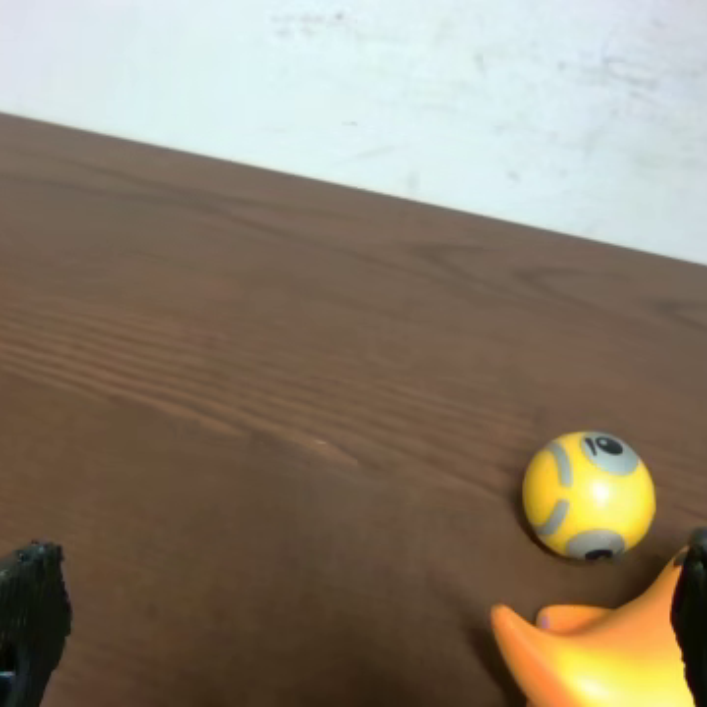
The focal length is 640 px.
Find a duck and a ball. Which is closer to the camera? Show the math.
Duck: at (652, 629), depth ≈ 21.2 cm
Ball: at (590, 497), depth ≈ 27.2 cm
Compare the depths: 21.2 < 27.2
Answer: duck
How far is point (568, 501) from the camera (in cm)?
27.5
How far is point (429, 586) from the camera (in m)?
0.28
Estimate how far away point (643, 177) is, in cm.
56.7
